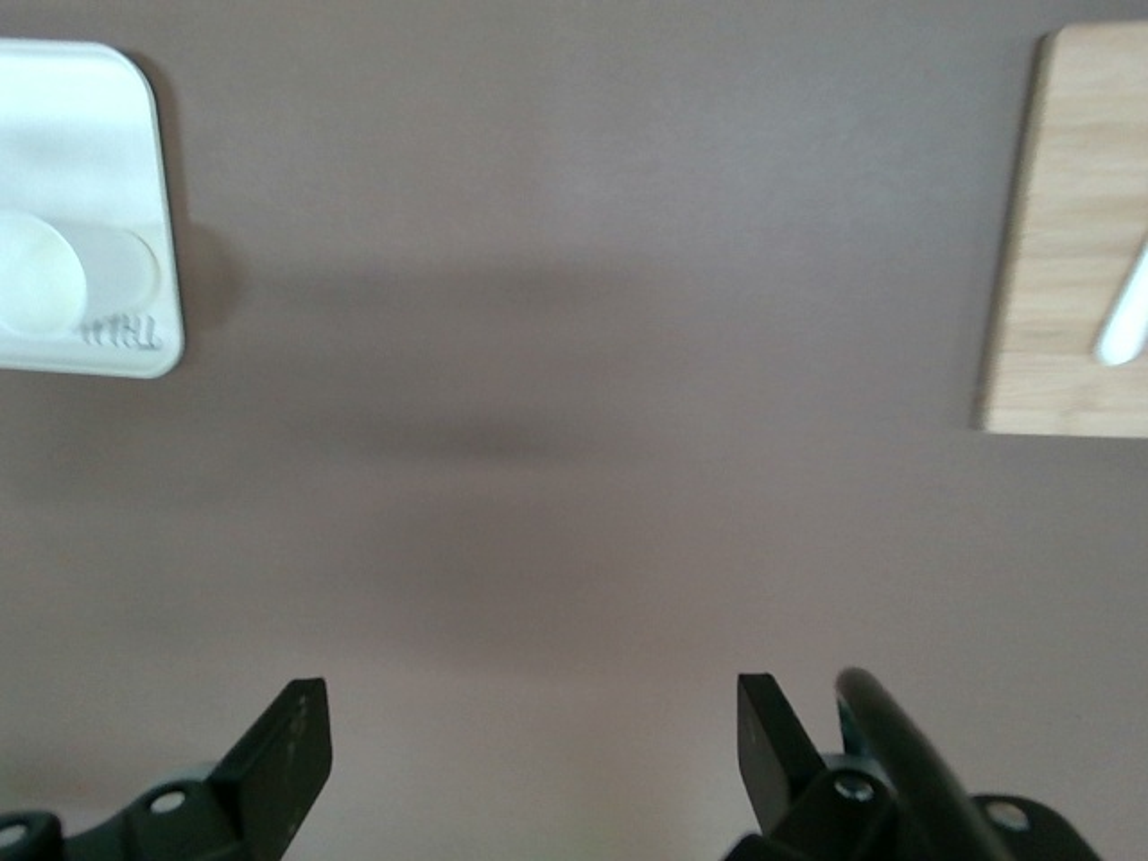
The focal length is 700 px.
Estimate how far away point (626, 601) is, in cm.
53.6
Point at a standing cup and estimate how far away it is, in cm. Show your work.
Location: (36, 269)
Edges: (78, 223), (78, 325)
Size in the image = 325 - 223 = 102 px
True size ≈ 6.4 cm
Distance from the camera = focal length * true size / size in the image = 700 * 6.4 / 102 = 43.9 cm
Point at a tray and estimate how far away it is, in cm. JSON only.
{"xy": [128, 350], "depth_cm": 51.3}
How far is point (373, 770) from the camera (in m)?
0.611
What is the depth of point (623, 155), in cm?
44.3
